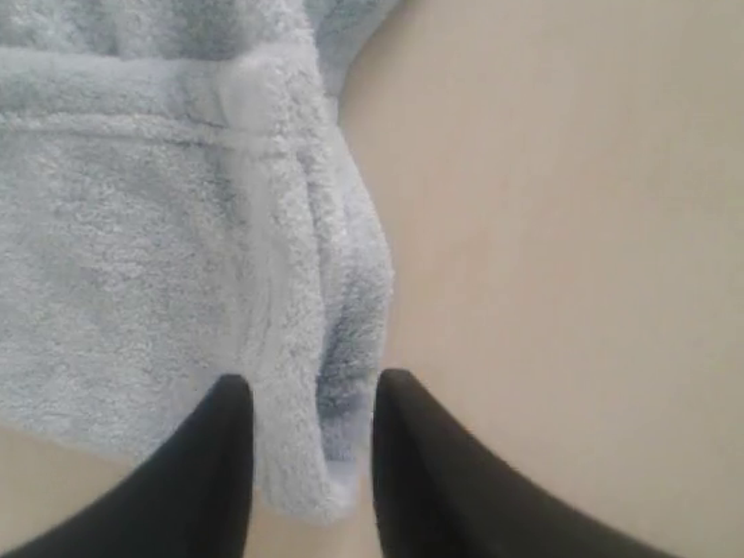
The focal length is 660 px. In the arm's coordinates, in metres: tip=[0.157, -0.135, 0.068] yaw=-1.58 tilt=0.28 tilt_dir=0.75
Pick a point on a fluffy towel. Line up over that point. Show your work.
Fluffy towel: at (131, 216)
Going straight down, the gripper lands at: (365, 350)
Offset right in the picture ≈ -0.067 m
Offset up in the picture ≈ 0.036 m
Picture right, in the arm's axes = (cos(yaw), sin(yaw)) = (cos(-1.58), sin(-1.58)) = (-0.009, -1.000)
Picture up, in the arm's axes = (-sin(yaw), cos(yaw)) = (1.000, -0.009)
Move = offset right × picture right + offset up × picture up = -0.067 × (-0.009, -1.000) + 0.036 × (1.000, -0.009) = (0.037, 0.067) m
Target = tip + move = (0.157, -0.135) + (0.037, 0.067) = (0.194, -0.068) m
Distance to move = √(0.037² + 0.067²) = 0.077 m
Lined up already (within 0.02 m)? 0.077 ≥ 0.02, so no
